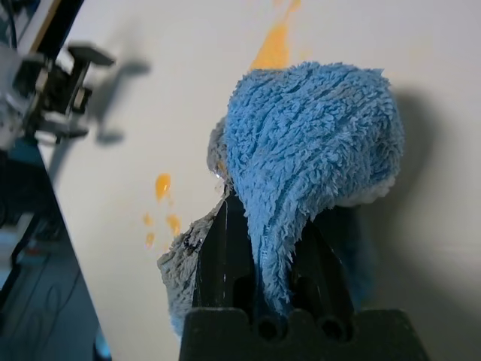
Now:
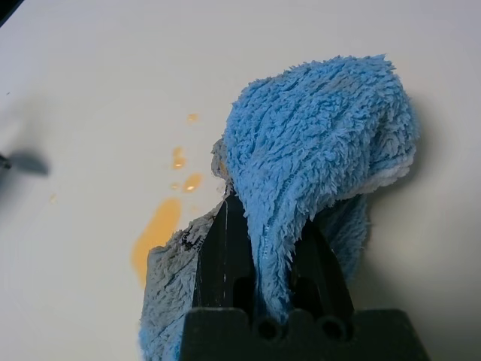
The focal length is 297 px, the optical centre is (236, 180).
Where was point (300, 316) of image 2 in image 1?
on the gripper
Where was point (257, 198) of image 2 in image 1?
moved
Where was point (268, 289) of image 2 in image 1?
moved
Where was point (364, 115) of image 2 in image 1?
moved
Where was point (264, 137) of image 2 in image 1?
moved
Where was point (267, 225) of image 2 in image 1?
moved
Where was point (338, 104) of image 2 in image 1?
moved
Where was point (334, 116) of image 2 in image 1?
moved
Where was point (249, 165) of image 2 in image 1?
moved
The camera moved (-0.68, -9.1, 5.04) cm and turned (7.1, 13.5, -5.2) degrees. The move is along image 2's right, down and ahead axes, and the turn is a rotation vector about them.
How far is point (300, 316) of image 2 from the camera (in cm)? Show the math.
Match in image 1: it moves with the camera, so can't triangulate
Depth ≈ 6.3 cm
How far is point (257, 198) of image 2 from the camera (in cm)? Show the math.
Match in image 1: it moved, so can't triangulate
Depth ≈ 9.1 cm
